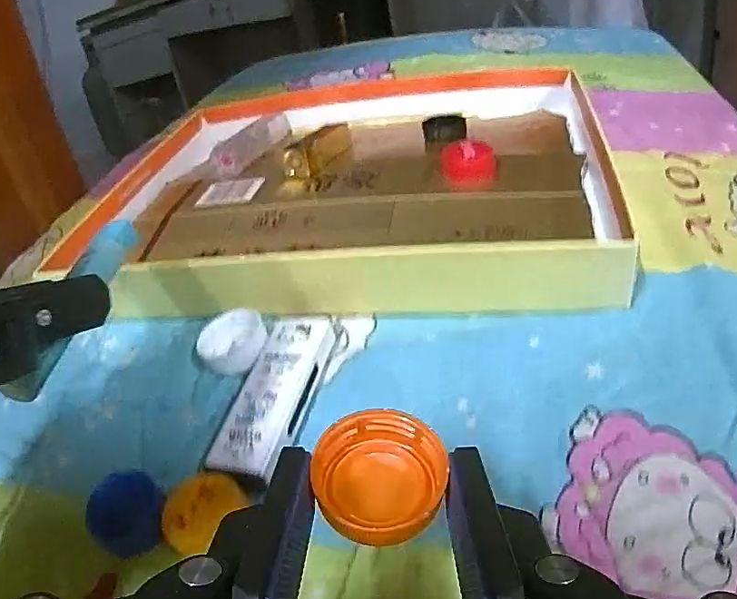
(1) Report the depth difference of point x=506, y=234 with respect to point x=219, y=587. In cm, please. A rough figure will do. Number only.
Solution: 19
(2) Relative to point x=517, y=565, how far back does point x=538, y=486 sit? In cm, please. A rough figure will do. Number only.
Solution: 8
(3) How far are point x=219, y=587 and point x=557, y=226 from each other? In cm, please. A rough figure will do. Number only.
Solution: 23
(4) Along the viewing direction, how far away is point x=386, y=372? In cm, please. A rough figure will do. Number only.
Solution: 21
